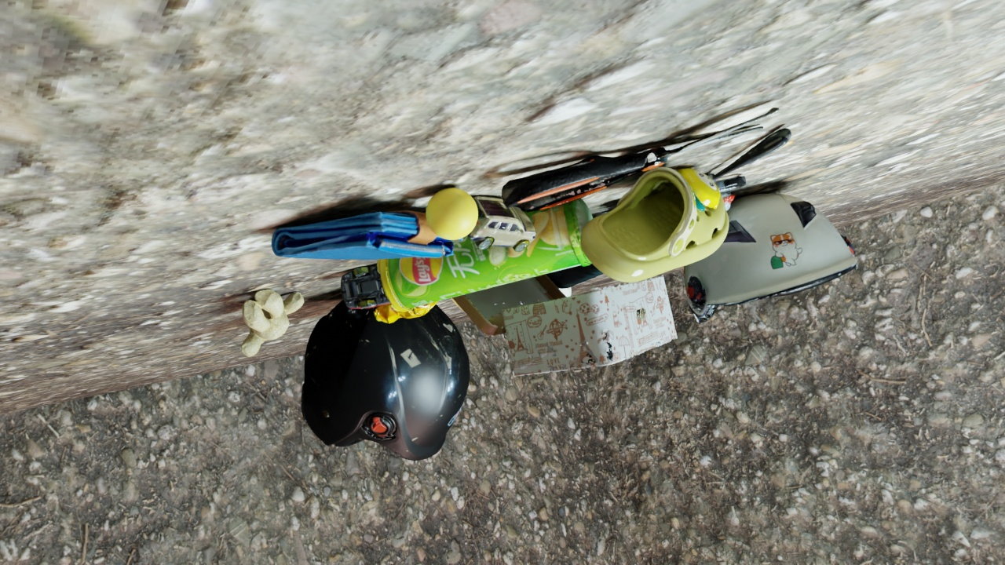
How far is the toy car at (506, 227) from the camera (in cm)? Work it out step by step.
Edge pixels: (468, 235), (535, 235)
Real size across the view ≈ 5.9 cm
Size in pixels = 535 − 468 = 67 px
Focal length ≈ 720 px
Distance from the camera = focal length × real size ÷ size in pixels = 720 × 5.9 ÷ 67 = 63.4 cm
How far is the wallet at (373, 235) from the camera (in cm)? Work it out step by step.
Edge pixels: (271, 248), (451, 242)
Real size across the view ≈ 14.8 cm
Size in pixels = √((451 − 271)² + (248 − 242)²) = 180 px
Distance from the camera = focal length × real size ÷ size in pixels = 720 × 14.8 ÷ 180 = 59.2 cm
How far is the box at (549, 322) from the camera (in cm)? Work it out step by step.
Edge pixels: (476, 327), (670, 305)
Real size across the view ≈ 22.8 cm
Size in pixels = √((670 − 476)² + (327 − 305)²) = 195 px
Distance from the camera = focal length × real size ÷ size in pixels = 720 × 22.8 ÷ 195 = 84.2 cm
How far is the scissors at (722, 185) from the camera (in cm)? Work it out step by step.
Edge pixels: (594, 214), (746, 183)
Real size across the view ≈ 18.4 cm
Size in pixels = √((746 − 594)² + (214 − 183)²) = 155 px
Distance from the camera = focal length × real size ÷ size in pixels = 720 × 18.4 ÷ 155 = 85.5 cm
